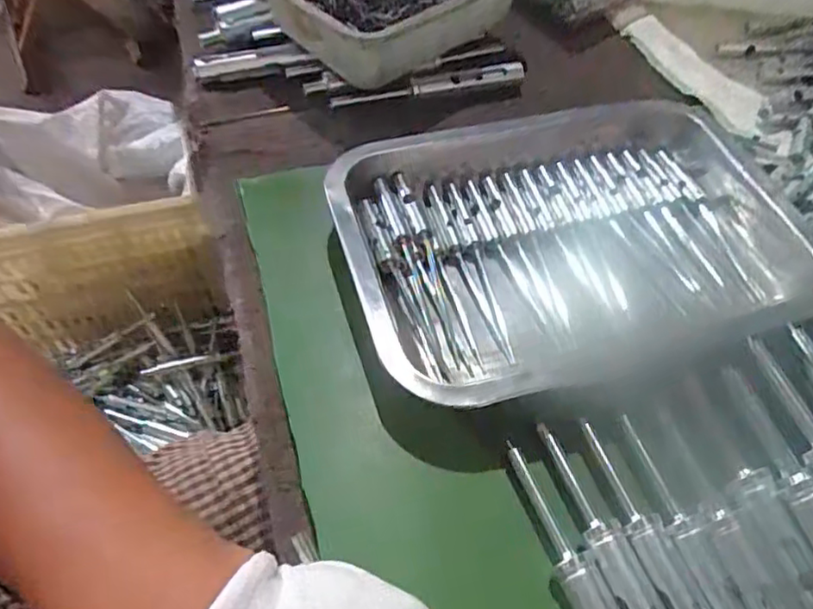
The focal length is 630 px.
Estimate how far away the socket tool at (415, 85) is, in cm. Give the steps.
Edge pixels: (328, 101), (526, 72)
True size parallel to the image plane: about 14.6 cm
Apparent size = sqrt((526 - 328)^2 + (101 - 72)^2) = 200 px
Depth = focal length * true size / apparent size = 630 * 14.6 / 200 = 46.0 cm
